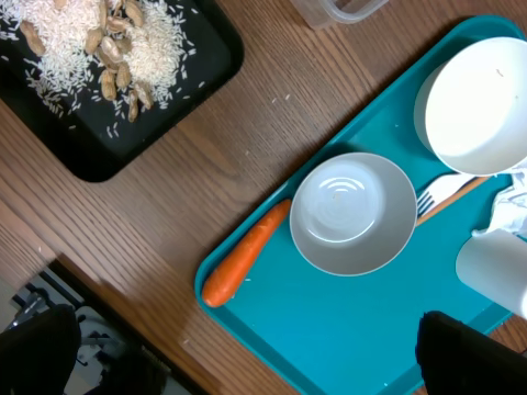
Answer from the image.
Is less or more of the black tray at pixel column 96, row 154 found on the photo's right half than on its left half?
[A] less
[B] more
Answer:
A
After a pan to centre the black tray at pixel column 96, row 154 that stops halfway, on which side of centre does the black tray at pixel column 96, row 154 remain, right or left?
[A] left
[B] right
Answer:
A
